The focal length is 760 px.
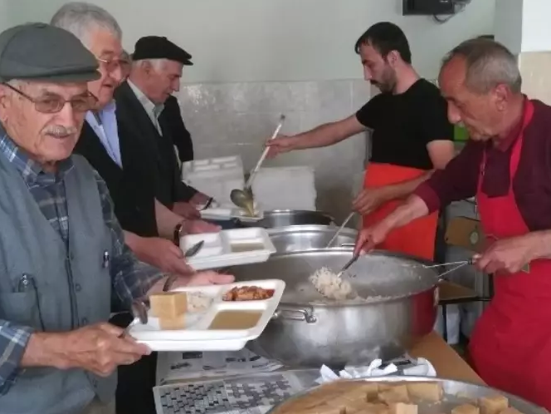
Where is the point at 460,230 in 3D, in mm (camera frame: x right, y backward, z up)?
(797, -3278, -102)

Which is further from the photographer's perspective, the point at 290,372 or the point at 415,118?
the point at 415,118

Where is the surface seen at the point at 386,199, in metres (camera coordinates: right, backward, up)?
(0.43, -3.00, 0.03)

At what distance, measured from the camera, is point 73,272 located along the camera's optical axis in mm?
1482

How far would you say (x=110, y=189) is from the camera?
7.02 ft

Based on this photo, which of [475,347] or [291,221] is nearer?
[475,347]

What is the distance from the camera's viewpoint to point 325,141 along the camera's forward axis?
150 inches

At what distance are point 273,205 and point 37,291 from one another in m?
3.21

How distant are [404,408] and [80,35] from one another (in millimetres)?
1152

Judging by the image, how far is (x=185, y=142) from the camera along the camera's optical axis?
514 cm

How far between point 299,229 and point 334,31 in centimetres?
339

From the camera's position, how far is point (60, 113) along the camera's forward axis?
1.38m

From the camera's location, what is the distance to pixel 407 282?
76.3 inches

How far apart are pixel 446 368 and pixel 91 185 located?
2.80ft

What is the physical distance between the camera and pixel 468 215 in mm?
4003

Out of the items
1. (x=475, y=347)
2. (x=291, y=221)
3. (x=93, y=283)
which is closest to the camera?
(x=93, y=283)

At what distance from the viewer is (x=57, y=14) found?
6.24 feet

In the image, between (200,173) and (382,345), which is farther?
(200,173)

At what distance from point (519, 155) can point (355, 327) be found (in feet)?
2.28

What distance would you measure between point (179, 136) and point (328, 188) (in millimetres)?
1316

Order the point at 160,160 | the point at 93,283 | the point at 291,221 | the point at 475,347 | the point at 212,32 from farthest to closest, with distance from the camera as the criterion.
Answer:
the point at 212,32 > the point at 291,221 > the point at 160,160 > the point at 475,347 > the point at 93,283

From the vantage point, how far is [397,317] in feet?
5.09

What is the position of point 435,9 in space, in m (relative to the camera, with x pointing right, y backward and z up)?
(1.14, -5.46, 1.41)
